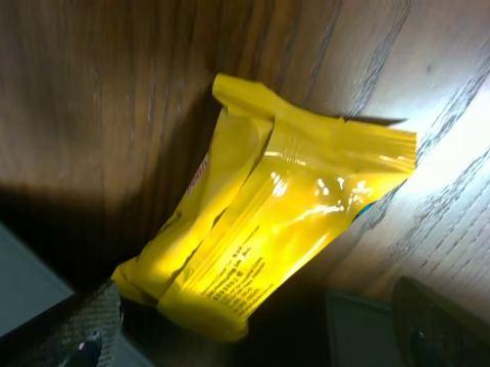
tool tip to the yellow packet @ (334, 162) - 4.7 cm
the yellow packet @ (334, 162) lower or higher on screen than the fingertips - higher
